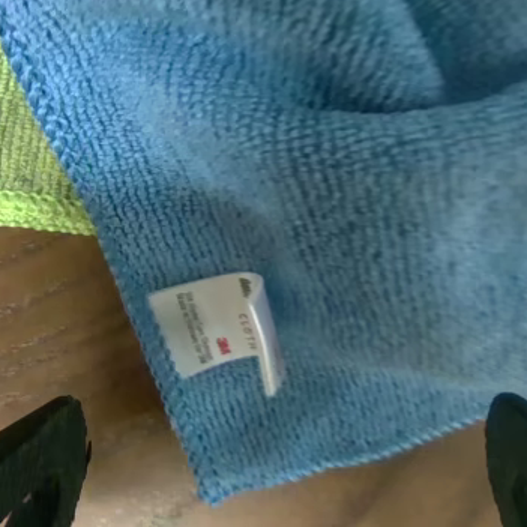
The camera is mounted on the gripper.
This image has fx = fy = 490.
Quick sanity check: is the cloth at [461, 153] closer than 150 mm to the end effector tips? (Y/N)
Y

